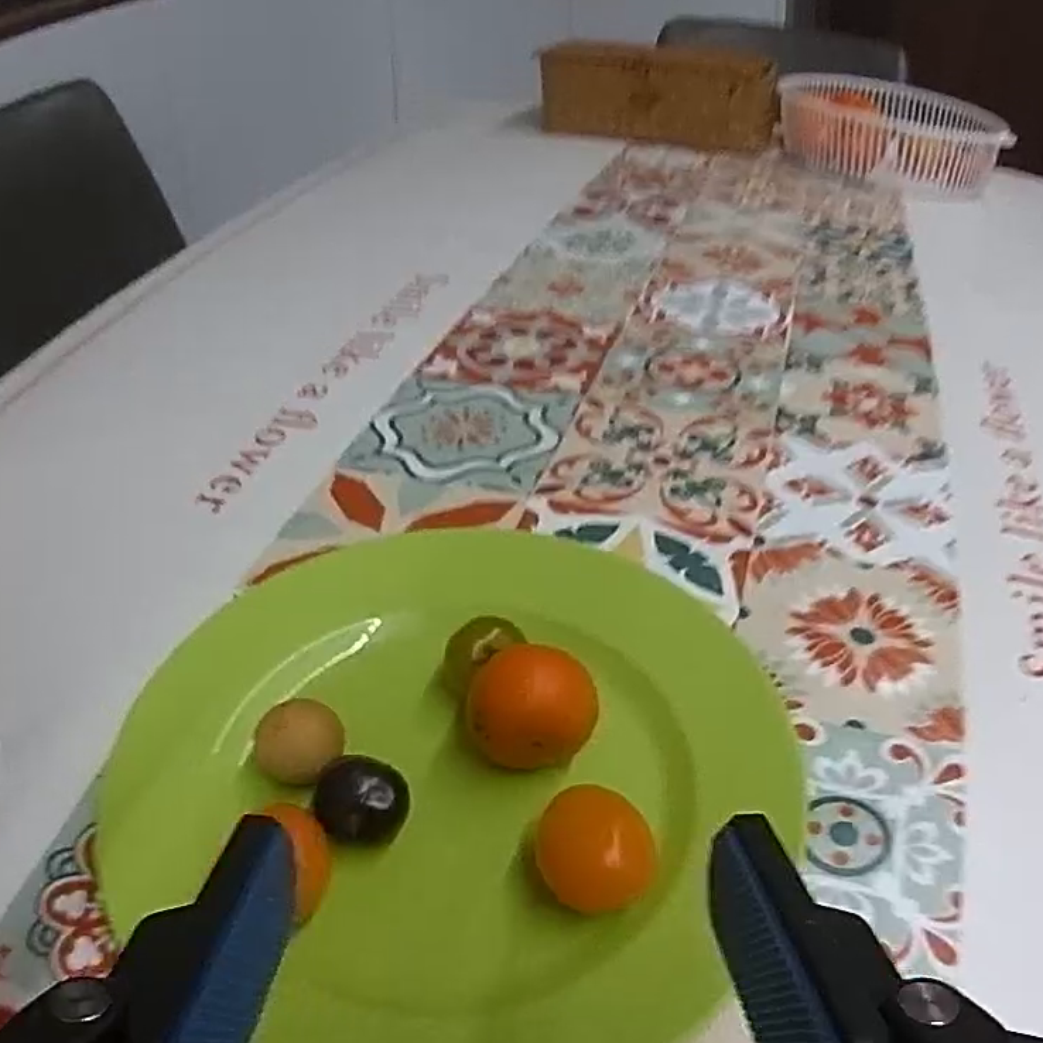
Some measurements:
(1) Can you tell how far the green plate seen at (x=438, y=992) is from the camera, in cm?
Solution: about 22.0 cm
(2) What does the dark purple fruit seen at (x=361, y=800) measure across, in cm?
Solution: about 2.8 cm
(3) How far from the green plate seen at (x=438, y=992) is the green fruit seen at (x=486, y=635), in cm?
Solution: about 11.5 cm
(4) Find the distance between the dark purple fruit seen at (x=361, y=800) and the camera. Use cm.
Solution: about 24.4 cm
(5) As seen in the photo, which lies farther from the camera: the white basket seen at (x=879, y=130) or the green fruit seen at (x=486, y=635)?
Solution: the white basket
